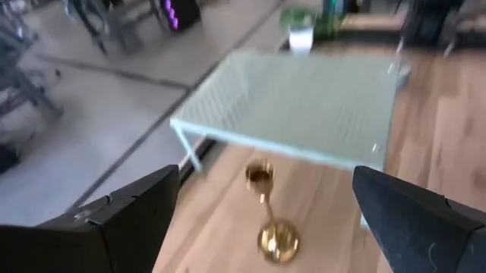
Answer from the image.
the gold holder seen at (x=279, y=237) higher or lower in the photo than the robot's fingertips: Lower
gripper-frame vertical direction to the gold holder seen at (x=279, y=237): Down
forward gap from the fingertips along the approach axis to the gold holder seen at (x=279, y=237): 22 centimetres
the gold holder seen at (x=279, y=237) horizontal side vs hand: Right
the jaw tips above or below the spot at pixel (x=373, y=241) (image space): Above
